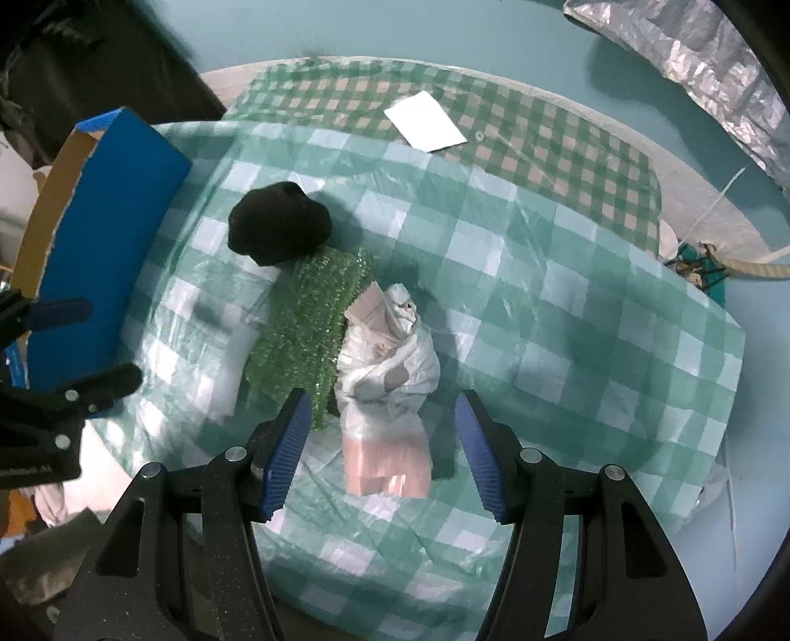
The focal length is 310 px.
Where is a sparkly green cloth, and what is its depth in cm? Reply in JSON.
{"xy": [297, 348], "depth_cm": 17.8}
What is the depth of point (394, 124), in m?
0.580
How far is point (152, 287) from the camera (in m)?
0.229
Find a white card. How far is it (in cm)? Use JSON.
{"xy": [418, 116], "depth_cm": 56.6}
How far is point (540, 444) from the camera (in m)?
0.167
